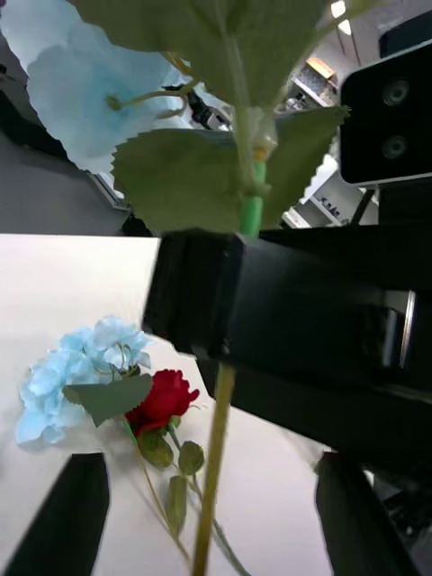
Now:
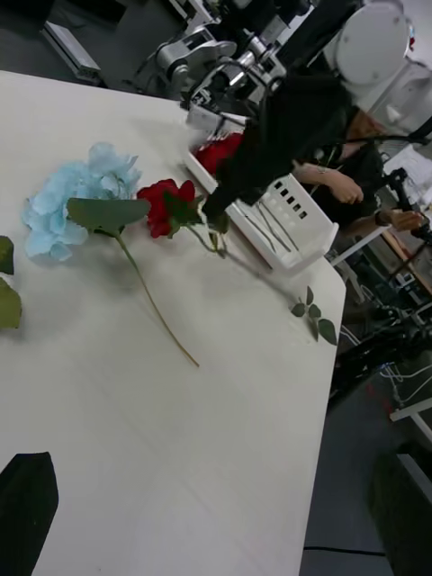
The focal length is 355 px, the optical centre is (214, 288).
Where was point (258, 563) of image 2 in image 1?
out of view
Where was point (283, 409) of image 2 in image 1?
out of view
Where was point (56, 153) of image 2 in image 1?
[69, 311]
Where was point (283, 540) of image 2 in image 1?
out of view
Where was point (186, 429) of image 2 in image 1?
out of view
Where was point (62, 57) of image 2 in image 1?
[102, 191]
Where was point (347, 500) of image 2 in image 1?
out of view
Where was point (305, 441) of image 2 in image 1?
out of view
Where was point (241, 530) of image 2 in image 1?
out of view
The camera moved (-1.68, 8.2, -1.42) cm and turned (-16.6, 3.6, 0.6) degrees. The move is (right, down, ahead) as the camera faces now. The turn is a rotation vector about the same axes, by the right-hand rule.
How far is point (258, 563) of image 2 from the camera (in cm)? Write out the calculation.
Same point in image 1: out of view, so can't triangulate
Estimated depth ≈ 34.3 cm
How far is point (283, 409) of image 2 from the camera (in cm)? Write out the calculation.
Same point in image 1: out of view, so can't triangulate
Estimated depth ≈ 51.2 cm
